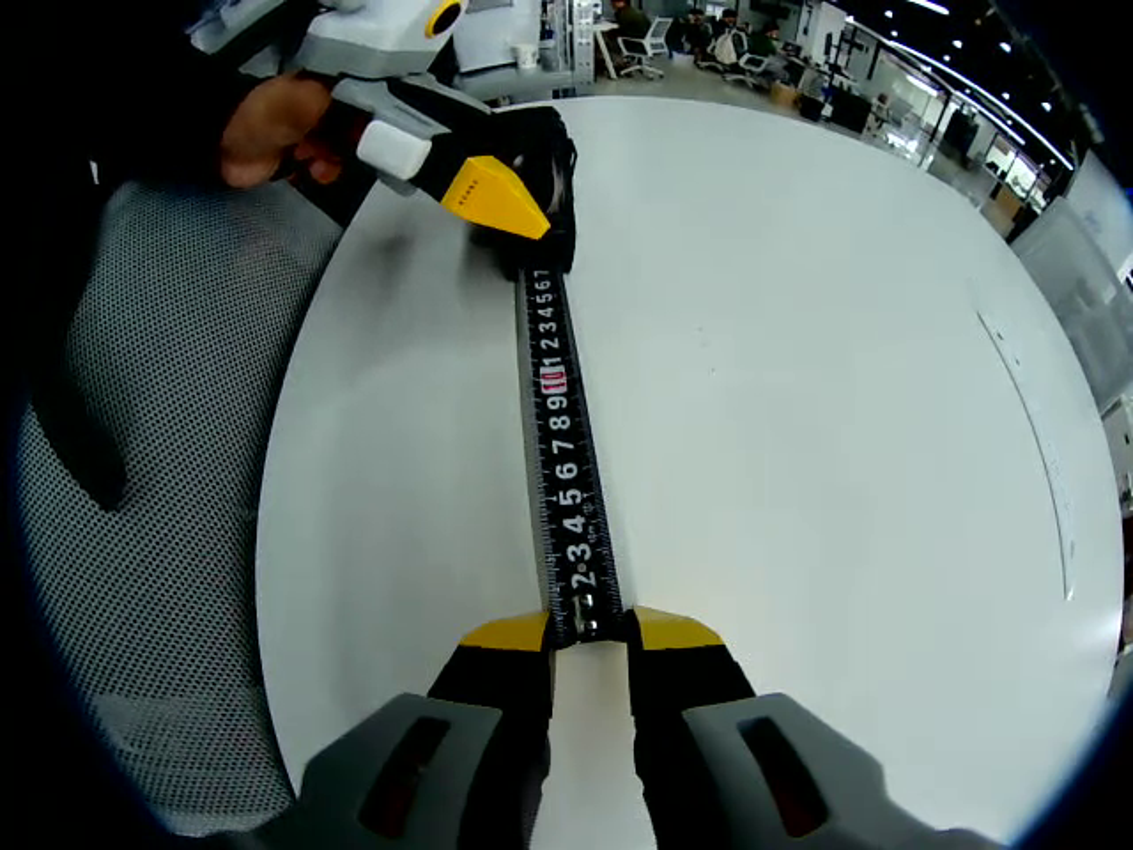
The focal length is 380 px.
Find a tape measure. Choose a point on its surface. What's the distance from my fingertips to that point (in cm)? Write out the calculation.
Where the fingertips would meet: at (592, 606), depth ≈ 12.5 cm
Tape measure: at (569, 509), depth ≈ 12.3 cm
Forward = object depth - fingertip depth = 12.3 - 12.5 = -0.2 cm
Right of the fingertips ≈ -0.8 cm
Down from the fingertips ≈ -3.7 cm
Straight-line distance = √(forward² + right² + down²) = √((-0.2)² + (-0.8)² + (-3.7)²) = 3.8 cm
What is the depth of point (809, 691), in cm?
10.6
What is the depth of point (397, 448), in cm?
15.5
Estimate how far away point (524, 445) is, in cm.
15.2
